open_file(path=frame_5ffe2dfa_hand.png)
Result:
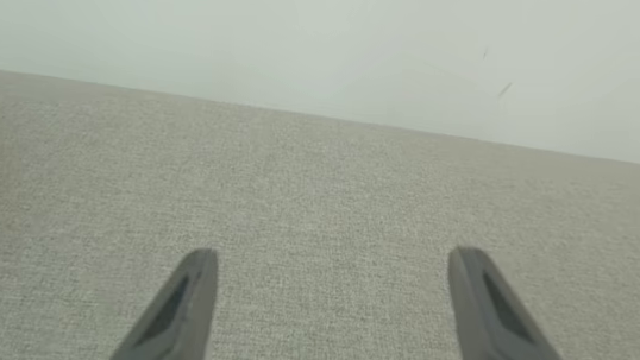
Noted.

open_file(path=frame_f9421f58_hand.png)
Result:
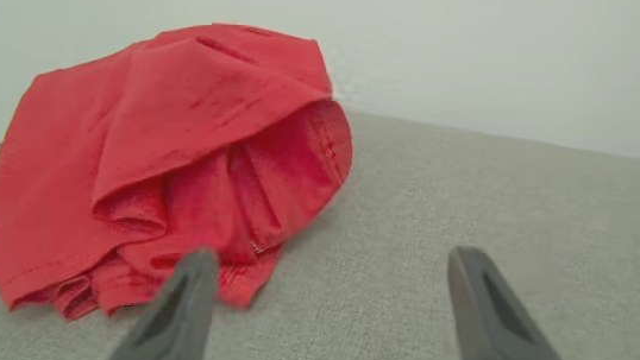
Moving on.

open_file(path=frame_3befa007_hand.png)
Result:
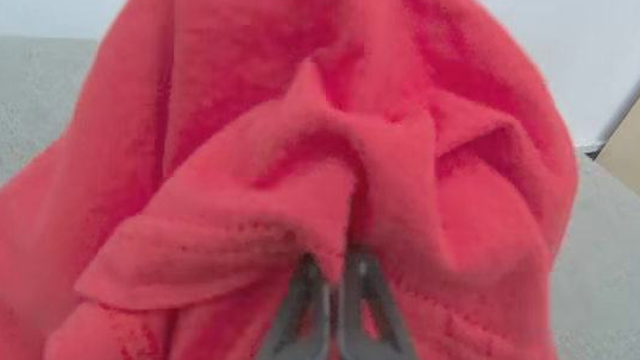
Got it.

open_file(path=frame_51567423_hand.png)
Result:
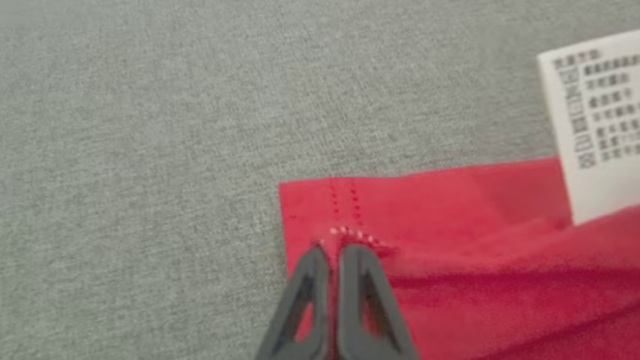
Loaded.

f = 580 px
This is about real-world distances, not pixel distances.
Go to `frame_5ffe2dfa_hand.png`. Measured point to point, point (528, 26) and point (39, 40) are 51 centimetres apart.
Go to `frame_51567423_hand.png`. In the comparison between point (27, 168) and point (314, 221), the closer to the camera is point (314, 221).
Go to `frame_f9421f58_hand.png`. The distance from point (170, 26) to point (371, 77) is 26 centimetres.
